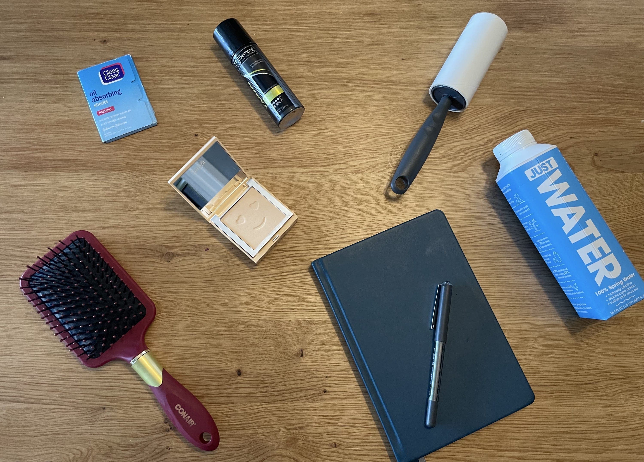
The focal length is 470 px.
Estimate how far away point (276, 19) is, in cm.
50.6
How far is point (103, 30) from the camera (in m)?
0.501
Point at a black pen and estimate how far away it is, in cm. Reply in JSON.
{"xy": [438, 349], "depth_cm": 43.2}
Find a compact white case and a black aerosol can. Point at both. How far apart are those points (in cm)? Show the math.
Compact white case: at (232, 201), depth: about 45.2 cm
Black aerosol can: at (259, 73), depth: about 47.2 cm
Gap in the image plane: about 13.0 cm
Depth gap = 47.2 - 45.2 = 2.0 cm
Total distance = sqrt(gap in the image plane^2 + depth gap^2) = sqrt(13.0^2 + 2.0^2) = 13.2 cm
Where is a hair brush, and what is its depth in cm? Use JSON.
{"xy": [108, 323], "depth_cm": 42.9}
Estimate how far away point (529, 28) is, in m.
0.512
